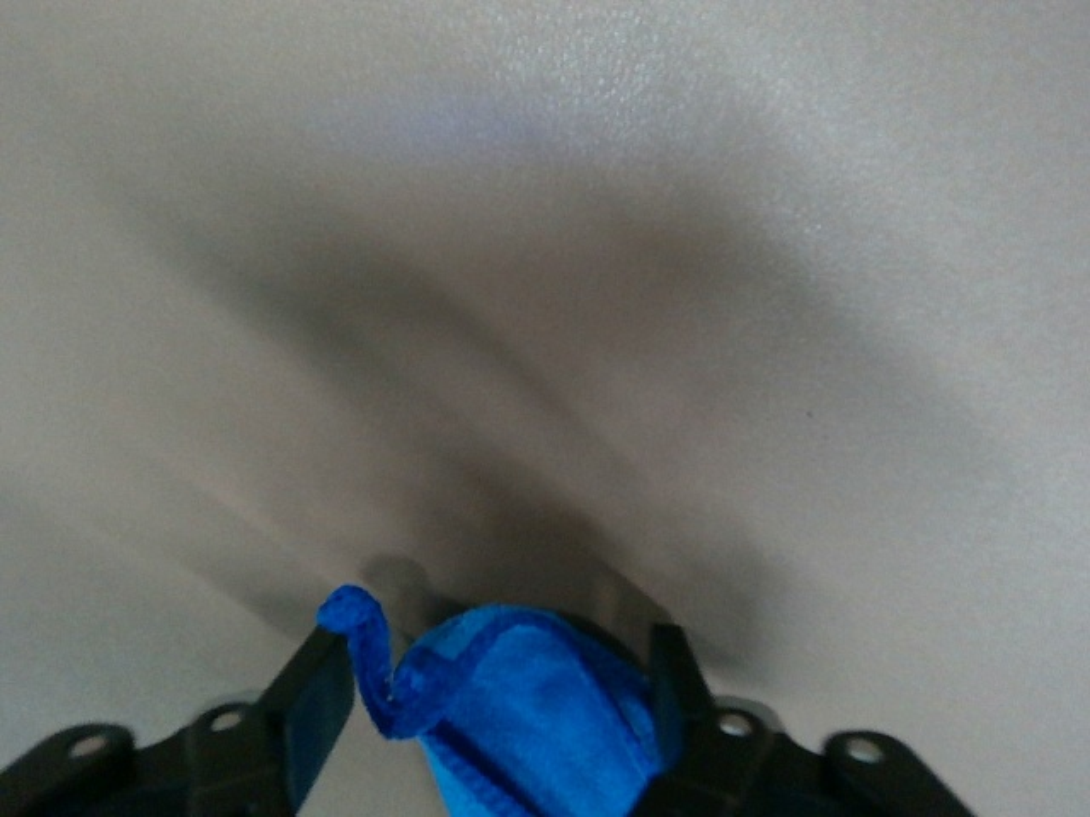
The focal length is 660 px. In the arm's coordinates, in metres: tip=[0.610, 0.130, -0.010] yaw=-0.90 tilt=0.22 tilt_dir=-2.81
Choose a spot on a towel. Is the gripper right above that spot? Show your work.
Towel: pixel (511, 707)
Spot straight below the gripper: (505, 650)
Offset right in the image ≈ 0.003 m
Offset up in the image ≈ -0.003 m
Image right, in the arm's axes = (cos(yaw), sin(yaw)) = (cos(-0.90), sin(-0.90)) = (0.622, -0.783)
Image up, in the arm's axes = (-sin(yaw), cos(yaw)) = (0.783, 0.622)
Move = offset right × image right + offset up × image up = 0.003 × (0.622, -0.783) + (-0.003) × (0.783, 0.622) = (0.000, -0.004) m
Target = tip + move = (0.610, 0.130) + (0.000, -0.004) = (0.610, 0.126) m
Length of the move = √(0.000² + (-0.004)²) = 0.004 m
Lined up (within 0.02 m)? 0.004 < 0.02, so yes
